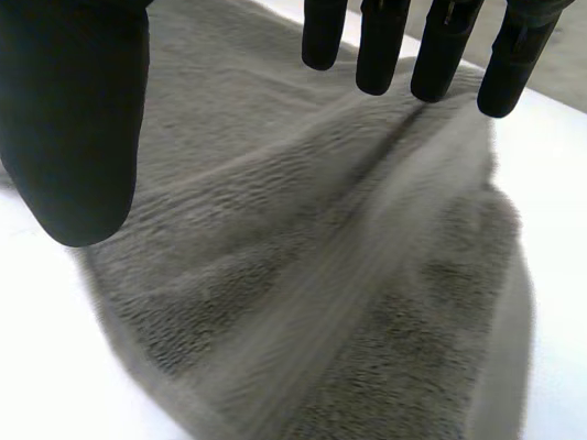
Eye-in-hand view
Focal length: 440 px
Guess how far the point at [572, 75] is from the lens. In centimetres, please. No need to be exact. Roughly 55 centimetres.
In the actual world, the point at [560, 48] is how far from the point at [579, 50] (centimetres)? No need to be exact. Looks like 2 centimetres.
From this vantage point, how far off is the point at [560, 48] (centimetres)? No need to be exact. 54 centimetres.
